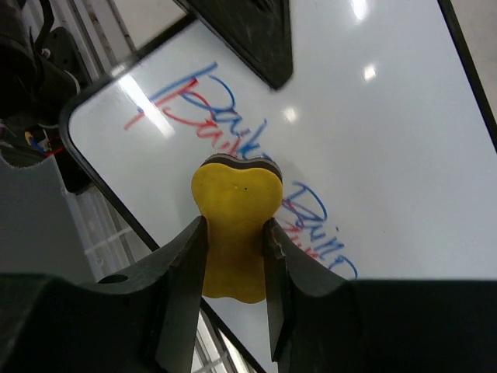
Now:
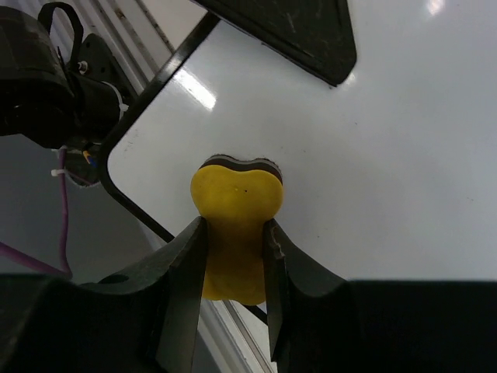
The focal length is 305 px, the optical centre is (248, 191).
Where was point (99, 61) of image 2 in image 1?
[63, 53]
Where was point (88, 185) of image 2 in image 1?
[21, 167]
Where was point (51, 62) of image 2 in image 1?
[23, 36]
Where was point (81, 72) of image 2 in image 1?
[41, 59]
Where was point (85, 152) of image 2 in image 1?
[27, 133]
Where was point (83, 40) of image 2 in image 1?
[51, 30]
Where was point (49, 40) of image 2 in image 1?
[22, 19]
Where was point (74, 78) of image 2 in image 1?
[38, 58]
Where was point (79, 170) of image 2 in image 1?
[15, 150]
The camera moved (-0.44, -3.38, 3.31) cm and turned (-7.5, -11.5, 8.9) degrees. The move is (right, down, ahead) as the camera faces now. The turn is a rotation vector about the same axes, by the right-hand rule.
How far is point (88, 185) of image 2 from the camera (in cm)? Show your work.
In image 1: (21, 167)
Lens distortion: small
Without the rotation = (21, 167) rotated by (7.5, 11.5, -8.9) degrees = (99, 159)
Parallax in y = 159 - 185 = -26 px
Pixels from centre = 159 - 191 = -32 px
Depth = (focal length * move down - pixels from centre * move ahead) / parallax = (305 * (-3.38) - (-32) * 3.31) / (-26) = (-1030.9 - (-105.92)) / (-26) = -924.98 / (-26) = 35.6 cm
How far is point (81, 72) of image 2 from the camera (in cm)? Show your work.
In image 1: (41, 59)
Lens distortion: small
Without the rotation = (41, 59) rotated by (7.5, 11.5, -8.9) degrees = (93, 55)
Parallax in y = 55 - 72 = -17 px
Pixels from centre = 55 - 191 = -136 px
Depth = (focal length * move down - pixels from centre * move ahead) / parallax = (305 * (-3.38) - (-136) * 3.31) / (-17) = (-1030.9 - (-450.16)) / (-17) = -580.74 / (-17) = 34.2 cm
